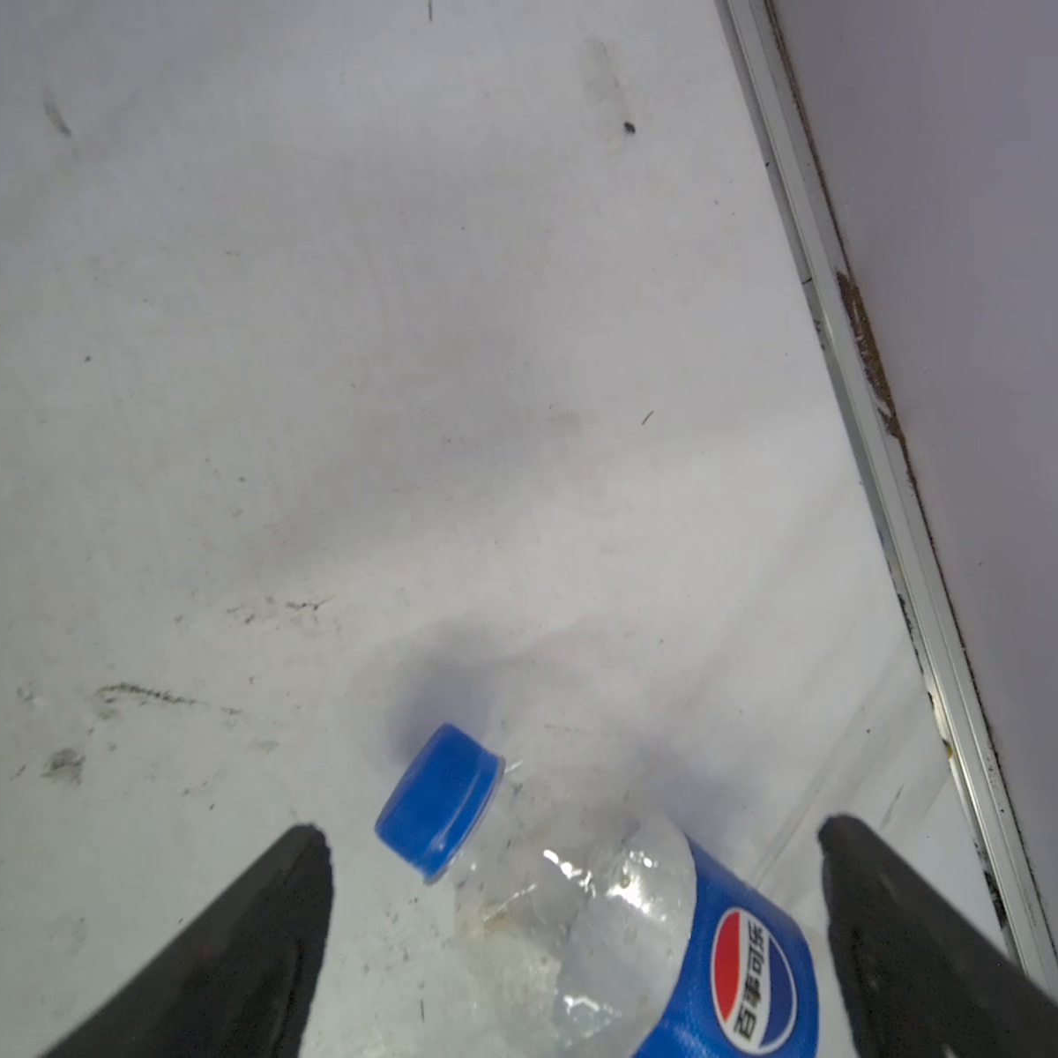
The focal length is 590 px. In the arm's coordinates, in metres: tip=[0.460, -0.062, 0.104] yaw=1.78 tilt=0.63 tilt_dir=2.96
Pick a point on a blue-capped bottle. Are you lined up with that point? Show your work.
Blue-capped bottle: pixel (622, 949)
Spot straight below the gripper: (484, 726)
Offset right in the image ≈ 0.029 m
Offset up in the image ≈ -0.043 m
Image right, in the arm's axes = (cos(yaw), sin(yaw)) = (cos(1.78), sin(1.78)) = (-0.208, 0.978)
Image up, in the arm's axes = (-sin(yaw), cos(yaw)) = (-0.978, -0.208)
Move = offset right * image right + offset up * image up = 0.029 * (-0.208, 0.978) + (-0.043) * (-0.978, -0.208) = (0.036, 0.037) m
Target = tip + move = (0.460, -0.062) + (0.036, 0.037) = (0.496, -0.025) m
Distance to move = sqrt(0.036^2 + 0.037^2) = 0.052 m
Lined up (within 0.02 m)? 0.052 >= 0.02, so no
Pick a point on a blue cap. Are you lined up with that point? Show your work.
Blue cap: pixel (435, 806)
Spot straight below the gripper: (484, 726)
Offset right in the image ≈ -0.016 m
Offset up in the image ≈ -0.010 m
Image right, in the arm's axes = (cos(yaw), sin(yaw)) = (cos(1.78), sin(1.78)) = (-0.208, 0.978)
Image up, in the arm's axes = (-sin(yaw), cos(yaw)) = (-0.978, -0.208)
Move = offset right * image right + offset up * image up = -0.016 * (-0.208, 0.978) + (-0.010) * (-0.978, -0.208) = (0.013, -0.014) m
Target = tip + move = (0.460, -0.062) + (0.013, -0.014) = (0.473, -0.076) m
Distance to move = sqrt(0.013^2 + (-0.014)^2) = 0.019 m
Lined up (within 0.02 m)? 0.019 < 0.02, so yes
